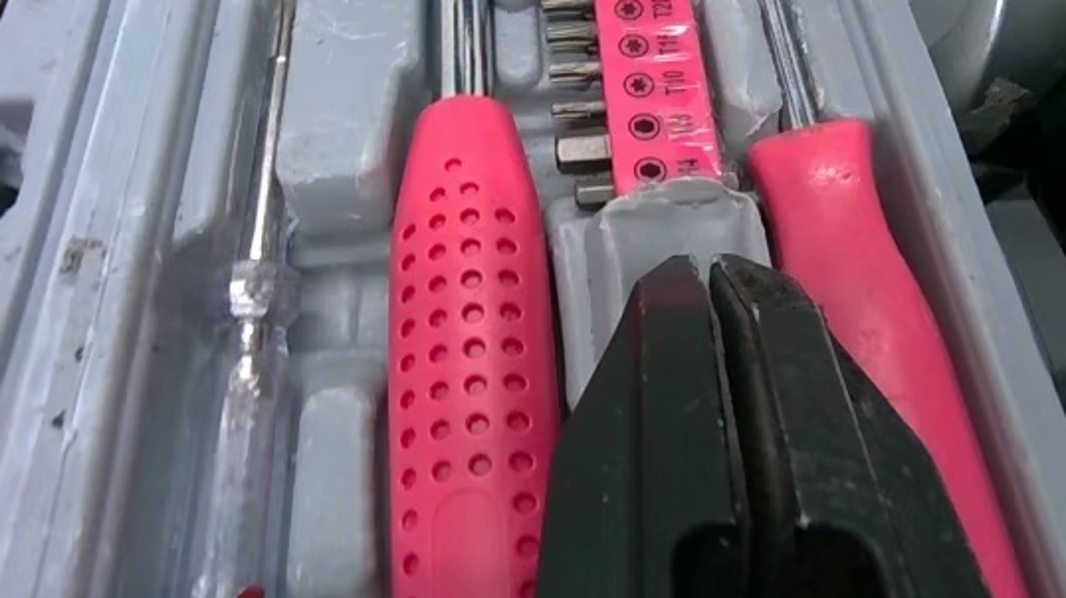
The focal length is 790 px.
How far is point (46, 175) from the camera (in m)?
0.104
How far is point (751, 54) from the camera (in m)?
0.122
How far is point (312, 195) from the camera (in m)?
0.110
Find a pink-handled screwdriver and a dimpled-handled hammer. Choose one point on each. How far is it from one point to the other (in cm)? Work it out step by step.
Pink-handled screwdriver: pixel (813, 171), depth ≈ 10.9 cm
Dimpled-handled hammer: pixel (472, 393), depth ≈ 9.5 cm
Difference across the image ≈ 5.2 cm
Depth difference = 10.9 - 9.5 = 1.4 cm
Total distance = √(difference across the image² + depth difference²) = √(5.2² + 1.4²) = 5.4 cm
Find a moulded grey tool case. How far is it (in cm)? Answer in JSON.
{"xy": [115, 250], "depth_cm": 9.8}
